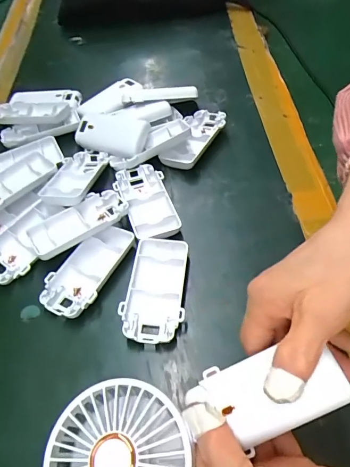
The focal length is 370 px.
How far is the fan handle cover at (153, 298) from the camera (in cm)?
31.1
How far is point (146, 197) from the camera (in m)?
0.36
